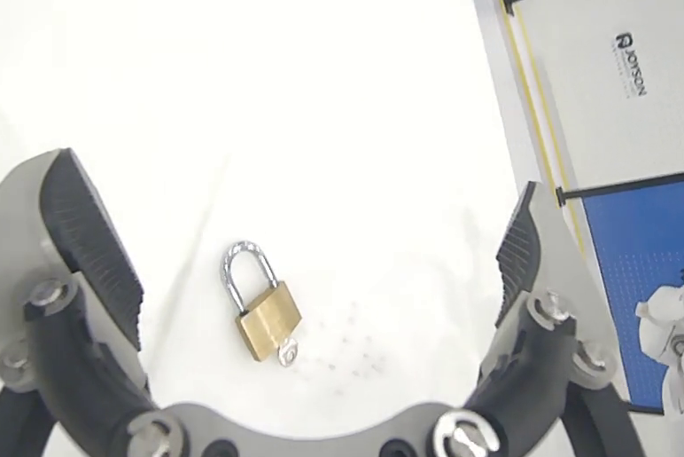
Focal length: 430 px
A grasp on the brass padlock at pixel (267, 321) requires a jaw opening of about 1.6 inches.
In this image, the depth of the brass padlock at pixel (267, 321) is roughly 11.4 inches.
